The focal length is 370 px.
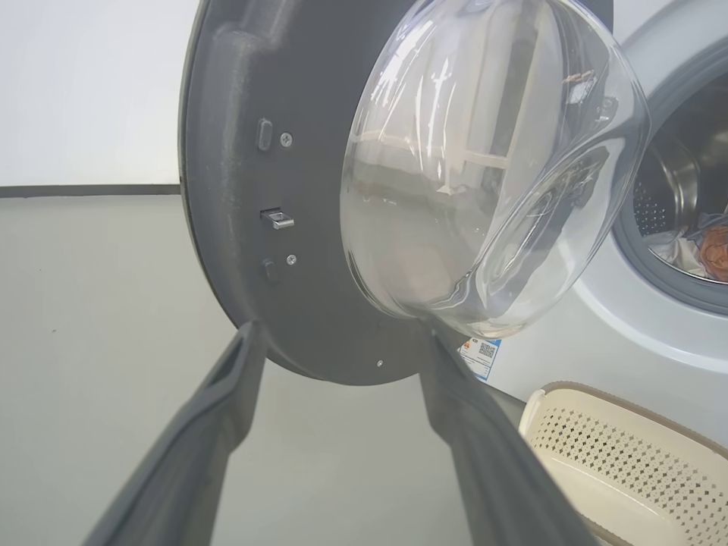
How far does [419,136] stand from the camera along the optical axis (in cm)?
22.7

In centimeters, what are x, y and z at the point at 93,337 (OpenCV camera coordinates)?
(-58.0, 13.9, 76.0)

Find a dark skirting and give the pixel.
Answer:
(17, 192)

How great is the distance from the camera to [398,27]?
209 millimetres

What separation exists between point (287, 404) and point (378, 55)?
1.940 feet

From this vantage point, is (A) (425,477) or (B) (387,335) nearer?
(B) (387,335)

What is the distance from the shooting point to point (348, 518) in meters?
0.50

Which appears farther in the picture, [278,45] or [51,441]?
[51,441]

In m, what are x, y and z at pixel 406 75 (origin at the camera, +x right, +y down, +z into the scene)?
(0.026, -0.118, 0.217)

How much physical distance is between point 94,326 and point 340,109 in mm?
852

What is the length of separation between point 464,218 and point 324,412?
1.671ft

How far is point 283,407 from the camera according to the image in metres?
0.65

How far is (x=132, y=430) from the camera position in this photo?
58.3cm

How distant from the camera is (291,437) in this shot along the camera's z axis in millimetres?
601

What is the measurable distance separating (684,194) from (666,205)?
0.165 ft

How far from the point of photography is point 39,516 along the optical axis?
45.6 cm

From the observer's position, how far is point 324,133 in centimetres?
21.1

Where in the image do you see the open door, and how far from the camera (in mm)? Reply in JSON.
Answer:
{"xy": [290, 228], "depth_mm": 222}
